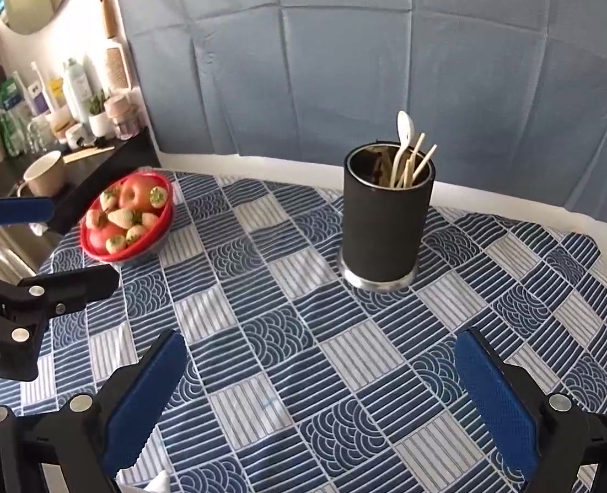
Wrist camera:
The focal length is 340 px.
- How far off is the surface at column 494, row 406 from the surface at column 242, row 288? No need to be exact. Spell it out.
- forty centimetres
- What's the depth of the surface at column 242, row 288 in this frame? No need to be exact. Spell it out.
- forty-six centimetres
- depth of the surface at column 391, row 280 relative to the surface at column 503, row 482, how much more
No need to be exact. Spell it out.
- nineteen centimetres
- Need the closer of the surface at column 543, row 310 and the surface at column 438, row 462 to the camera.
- the surface at column 438, row 462
